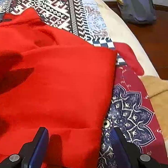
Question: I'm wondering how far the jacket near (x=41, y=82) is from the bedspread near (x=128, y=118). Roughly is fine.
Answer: A straight line from the bedspread near (x=128, y=118) to the jacket near (x=41, y=82) would be 5 in long.

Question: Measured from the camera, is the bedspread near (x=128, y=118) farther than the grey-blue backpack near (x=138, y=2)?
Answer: No

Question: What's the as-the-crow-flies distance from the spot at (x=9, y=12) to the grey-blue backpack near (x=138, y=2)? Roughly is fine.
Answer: The grey-blue backpack near (x=138, y=2) lies at a distance from the spot at (x=9, y=12) of about 42 in.

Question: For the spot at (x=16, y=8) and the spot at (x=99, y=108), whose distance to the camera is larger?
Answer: Ranking the spot at (x=16, y=8) and the spot at (x=99, y=108) by depth, the farther comes out as the spot at (x=16, y=8).

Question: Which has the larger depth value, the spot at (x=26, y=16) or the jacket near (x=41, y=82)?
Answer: Depth comparison of the spot at (x=26, y=16) and the jacket near (x=41, y=82): the farther is the spot at (x=26, y=16).

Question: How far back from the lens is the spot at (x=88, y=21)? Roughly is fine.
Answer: The estimated depth of the spot at (x=88, y=21) from the camera is 13 in.

